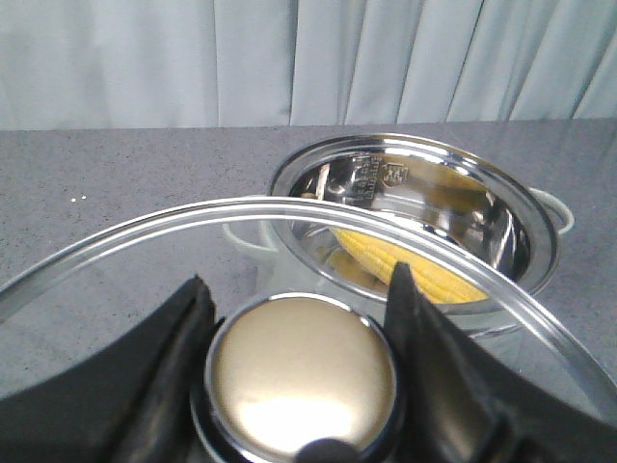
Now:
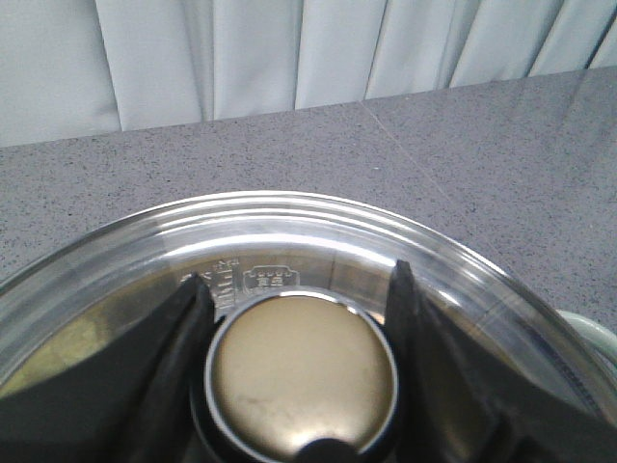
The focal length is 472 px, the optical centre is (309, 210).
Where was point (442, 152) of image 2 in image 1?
[497, 157]
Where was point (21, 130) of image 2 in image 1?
[238, 120]
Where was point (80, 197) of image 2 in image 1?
[272, 157]
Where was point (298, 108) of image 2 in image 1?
[399, 124]
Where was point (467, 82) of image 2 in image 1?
[523, 117]
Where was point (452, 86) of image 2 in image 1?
[511, 119]
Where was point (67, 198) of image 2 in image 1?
[266, 156]
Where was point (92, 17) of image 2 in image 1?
[291, 58]
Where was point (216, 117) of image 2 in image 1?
[346, 124]
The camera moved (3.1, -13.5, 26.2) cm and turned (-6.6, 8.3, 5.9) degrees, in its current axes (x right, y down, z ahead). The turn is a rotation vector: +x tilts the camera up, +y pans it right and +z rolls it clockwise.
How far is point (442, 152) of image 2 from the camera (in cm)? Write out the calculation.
Same point in image 1: (497, 157)
Lens distortion: small
Corrected for the turn = (497, 157) rotated by (6.6, -8.3, -5.9) degrees = (416, 89)
Disparity in y = 89 - 152 = -63 px
Pixels from centre = 89 - 210 = -121 px
Depth = (focal length × move down - pixels from centre × move ahead) / disparity = (472 × (-13.5) - (-121) × 26.2) / (-63) = (-6372 - (-3170.2)) / (-63) = -3201.8 / (-63) = 50.8 cm
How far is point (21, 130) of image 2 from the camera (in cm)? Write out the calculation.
Same point in image 1: (238, 120)
Lens distortion: small
Corrected for the turn = (238, 120) rotated by (6.6, -8.3, -5.9) degrees = (150, 70)
Disparity in x = 150 - 21 = 129 px
Pixels from centre = 150 - 309 = -159 px
Depth = (focal length × move right - pixels from centre × move ahead) / disparity = (472 × 3.1 - (-159) × 26.2) / 129 = (1463.2 - (-4165.8)) / 129 = 5629 / 129 = 43.6 cm
